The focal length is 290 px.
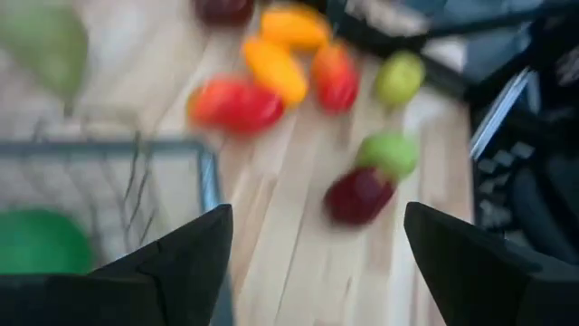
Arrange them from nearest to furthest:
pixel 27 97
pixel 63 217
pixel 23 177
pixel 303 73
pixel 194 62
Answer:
pixel 63 217 < pixel 23 177 < pixel 27 97 < pixel 194 62 < pixel 303 73

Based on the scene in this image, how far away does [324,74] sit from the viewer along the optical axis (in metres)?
0.419

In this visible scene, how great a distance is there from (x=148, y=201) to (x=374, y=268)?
0.279m

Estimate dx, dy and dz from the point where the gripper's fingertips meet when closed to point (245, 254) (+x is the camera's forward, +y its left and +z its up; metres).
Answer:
(0.212, 0.061, -0.079)

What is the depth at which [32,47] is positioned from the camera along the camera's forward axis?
0.899ft

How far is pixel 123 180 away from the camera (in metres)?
0.309

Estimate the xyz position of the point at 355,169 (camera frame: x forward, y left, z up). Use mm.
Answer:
(344, -75, -5)

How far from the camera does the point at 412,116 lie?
508 millimetres

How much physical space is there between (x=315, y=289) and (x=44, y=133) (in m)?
0.333

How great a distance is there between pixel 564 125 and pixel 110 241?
0.843m

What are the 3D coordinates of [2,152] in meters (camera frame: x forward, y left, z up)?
(0.281, 0.281, 0.013)

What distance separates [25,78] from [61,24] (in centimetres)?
8.0

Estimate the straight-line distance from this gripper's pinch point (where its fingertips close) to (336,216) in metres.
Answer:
0.247

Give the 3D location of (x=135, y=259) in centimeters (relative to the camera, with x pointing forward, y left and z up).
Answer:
(6.5, 3.5, -2.1)

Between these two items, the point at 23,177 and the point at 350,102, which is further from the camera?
the point at 350,102

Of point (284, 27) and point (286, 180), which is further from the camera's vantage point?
point (284, 27)

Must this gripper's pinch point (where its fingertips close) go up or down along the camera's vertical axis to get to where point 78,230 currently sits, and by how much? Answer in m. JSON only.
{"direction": "down", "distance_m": 0.033}

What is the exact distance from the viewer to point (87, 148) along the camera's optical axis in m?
0.309

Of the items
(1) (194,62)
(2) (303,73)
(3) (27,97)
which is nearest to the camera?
(3) (27,97)

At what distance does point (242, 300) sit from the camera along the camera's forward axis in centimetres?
30.2

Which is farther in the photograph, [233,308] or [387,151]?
[387,151]

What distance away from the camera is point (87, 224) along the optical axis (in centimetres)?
28.1

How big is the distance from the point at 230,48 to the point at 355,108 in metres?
0.211

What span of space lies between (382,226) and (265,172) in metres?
0.174

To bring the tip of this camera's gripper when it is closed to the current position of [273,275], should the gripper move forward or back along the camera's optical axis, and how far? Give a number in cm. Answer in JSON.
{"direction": "forward", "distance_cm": 21.3}

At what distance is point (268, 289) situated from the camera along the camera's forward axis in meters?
0.315

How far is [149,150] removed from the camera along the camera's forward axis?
0.330 meters
